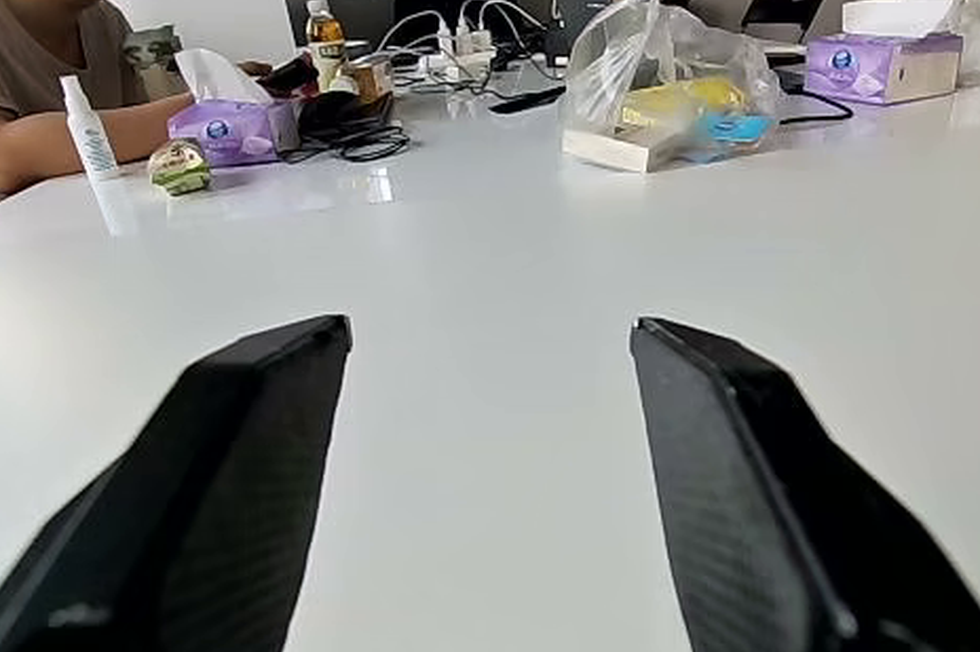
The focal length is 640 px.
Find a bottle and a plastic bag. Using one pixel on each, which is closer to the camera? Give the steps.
Bottle: pixel (85, 123), depth: about 73.4 cm
Plastic bag: pixel (653, 66), depth: about 54.8 cm
Comparison: 54.8 < 73.4
Closer to the camera: plastic bag
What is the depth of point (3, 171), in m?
0.786
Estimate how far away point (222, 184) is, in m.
0.651
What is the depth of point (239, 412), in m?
0.067
